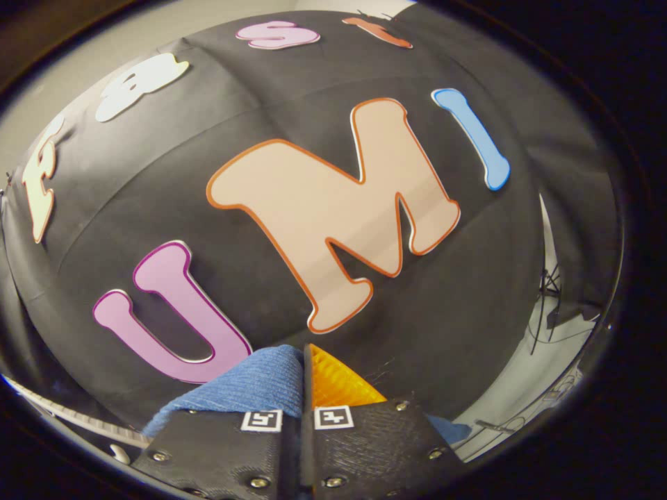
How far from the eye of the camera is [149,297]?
0.840 ft

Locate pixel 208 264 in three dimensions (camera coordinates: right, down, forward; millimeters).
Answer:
(-172, 22, 273)

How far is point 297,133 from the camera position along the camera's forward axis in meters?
0.279

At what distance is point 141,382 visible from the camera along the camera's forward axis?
0.228 meters

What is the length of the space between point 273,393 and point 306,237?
0.797ft

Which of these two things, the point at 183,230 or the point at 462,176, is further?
the point at 462,176

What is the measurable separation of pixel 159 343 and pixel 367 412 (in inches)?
15.64

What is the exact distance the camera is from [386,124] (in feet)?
1.023

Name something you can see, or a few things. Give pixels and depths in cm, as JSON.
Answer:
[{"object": "blue garment", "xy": [246, 386], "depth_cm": 7.0}]

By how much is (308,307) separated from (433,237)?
9.84 inches

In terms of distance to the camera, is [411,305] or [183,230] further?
[411,305]

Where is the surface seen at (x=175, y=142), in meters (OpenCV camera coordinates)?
(-0.229, -0.191, 0.237)

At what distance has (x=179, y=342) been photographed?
0.281 meters

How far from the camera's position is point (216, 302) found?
0.283 meters

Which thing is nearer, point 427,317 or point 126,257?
point 126,257

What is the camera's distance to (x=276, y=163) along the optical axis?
0.883ft

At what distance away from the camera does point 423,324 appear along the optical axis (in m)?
0.380

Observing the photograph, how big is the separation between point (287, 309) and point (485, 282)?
434 mm
